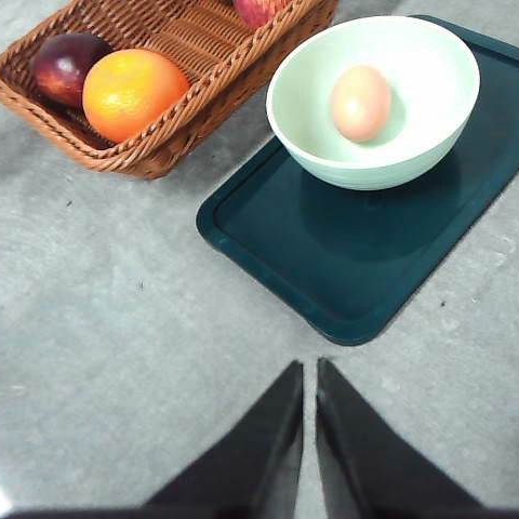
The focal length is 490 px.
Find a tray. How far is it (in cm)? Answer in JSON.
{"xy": [344, 254], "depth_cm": 32.3}
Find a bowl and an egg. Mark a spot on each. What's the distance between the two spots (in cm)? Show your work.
Bowl: pixel (430, 70), depth ≈ 34.1 cm
Egg: pixel (360, 96), depth ≈ 34.0 cm
Gap in the image plane ≈ 5.2 cm
Depth gap = 34.1 - 34.0 = 0.1 cm
Total distance = √(gap in the image plane² + depth gap²) = √(5.2² + 0.1²) = 5.2 cm
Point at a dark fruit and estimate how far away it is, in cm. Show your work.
Position in the image: (65, 58)
Edge pixels: (49, 97), (85, 33)
Size in the image = √((85 - 49)² + (97 - 33)²) = 73 px
True size ≈ 5.9 cm
Distance from the camera = focal length · true size / size in the image = 490 · 5.9 / 73 = 39.6 cm
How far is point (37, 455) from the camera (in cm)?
29.8
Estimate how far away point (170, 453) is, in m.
0.28
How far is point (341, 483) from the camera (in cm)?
8.3
